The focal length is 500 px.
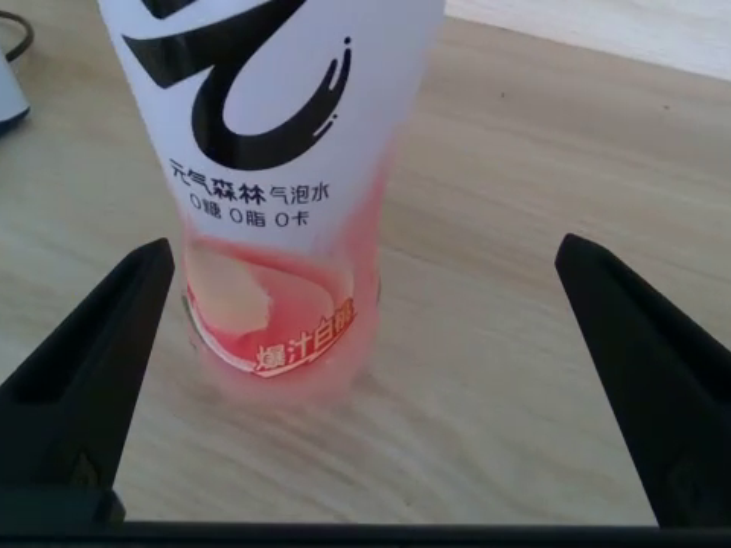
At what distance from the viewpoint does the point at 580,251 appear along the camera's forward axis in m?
0.120

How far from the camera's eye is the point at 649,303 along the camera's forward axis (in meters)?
0.101

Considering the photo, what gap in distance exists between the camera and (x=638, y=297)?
103 millimetres

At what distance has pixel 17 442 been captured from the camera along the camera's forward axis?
0.213 feet

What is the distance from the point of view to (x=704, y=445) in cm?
7.9

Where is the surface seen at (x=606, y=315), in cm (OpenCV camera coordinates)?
(5.1, 0.9, 10.8)

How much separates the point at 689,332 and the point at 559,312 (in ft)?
0.519

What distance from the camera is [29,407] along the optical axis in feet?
0.230

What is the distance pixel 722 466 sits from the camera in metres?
0.075

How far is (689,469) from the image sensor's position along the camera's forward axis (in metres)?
0.082

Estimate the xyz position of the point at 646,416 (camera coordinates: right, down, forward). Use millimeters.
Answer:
(50, 26, 93)

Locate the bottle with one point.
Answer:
[280,181]
